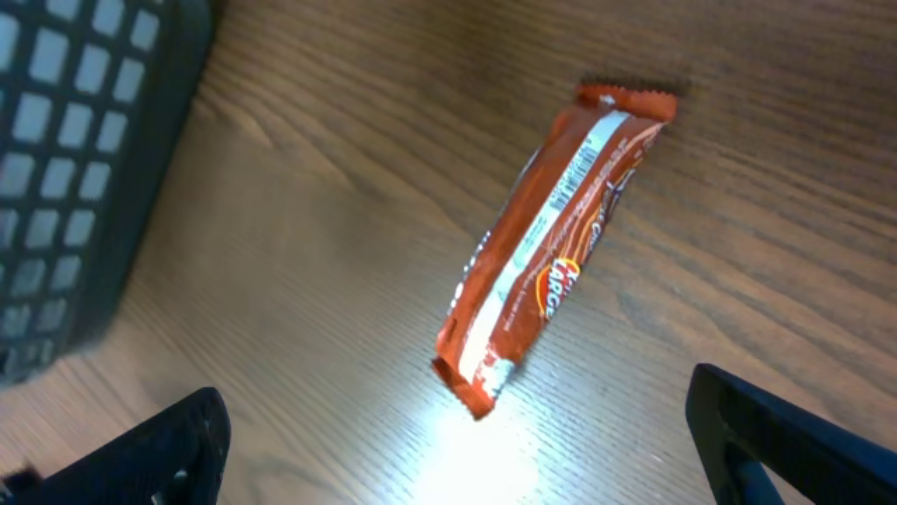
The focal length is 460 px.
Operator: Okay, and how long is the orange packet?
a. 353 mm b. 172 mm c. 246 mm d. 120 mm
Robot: b
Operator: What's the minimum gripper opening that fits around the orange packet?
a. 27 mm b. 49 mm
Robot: b
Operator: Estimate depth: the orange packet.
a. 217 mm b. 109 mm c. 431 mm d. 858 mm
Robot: a
